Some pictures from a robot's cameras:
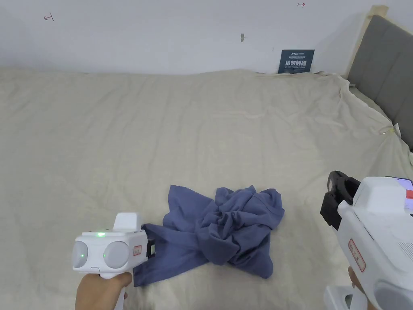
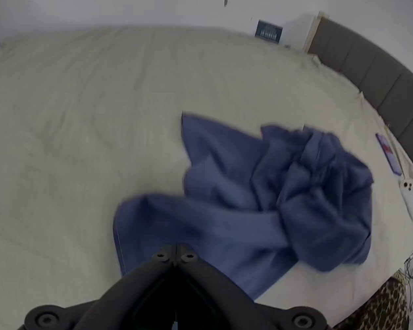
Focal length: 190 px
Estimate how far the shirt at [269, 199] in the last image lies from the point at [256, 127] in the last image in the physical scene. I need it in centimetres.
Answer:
The distance is about 14.7 centimeters.
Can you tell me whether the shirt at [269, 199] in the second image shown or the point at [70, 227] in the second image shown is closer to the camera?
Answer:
Pretty sure it's the point at [70, 227] in the second image shown.
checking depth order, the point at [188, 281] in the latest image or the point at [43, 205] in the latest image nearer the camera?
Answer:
The nearer one is the point at [188, 281] in the latest image.
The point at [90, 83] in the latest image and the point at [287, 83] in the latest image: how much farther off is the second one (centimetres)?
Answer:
The point at [287, 83] in the latest image sits 19.8 centimeters further back.
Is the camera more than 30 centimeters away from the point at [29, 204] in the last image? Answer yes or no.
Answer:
No
